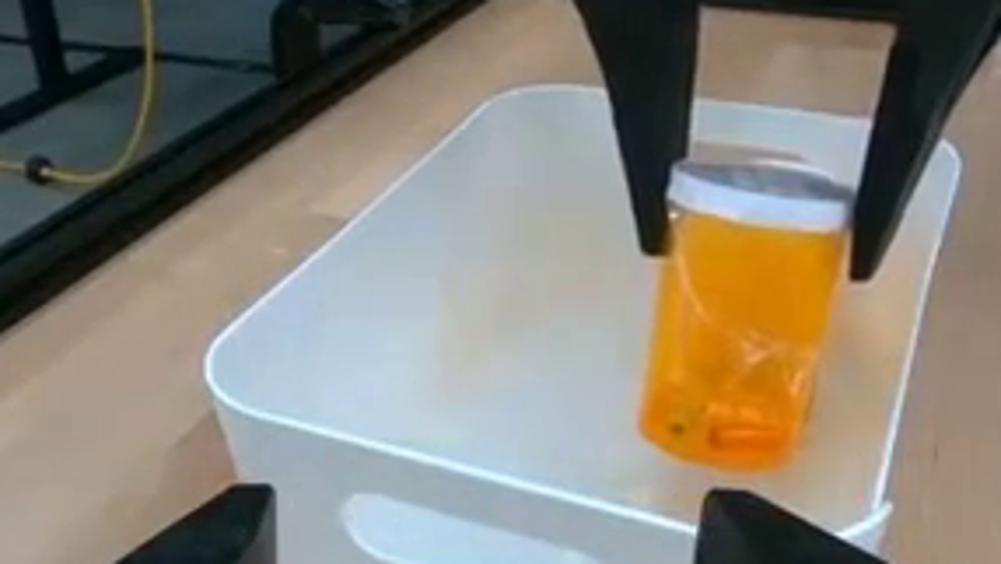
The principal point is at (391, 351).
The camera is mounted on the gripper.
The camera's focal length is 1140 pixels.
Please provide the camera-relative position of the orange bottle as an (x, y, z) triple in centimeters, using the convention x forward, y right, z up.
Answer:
(25.7, 8.2, 0.8)
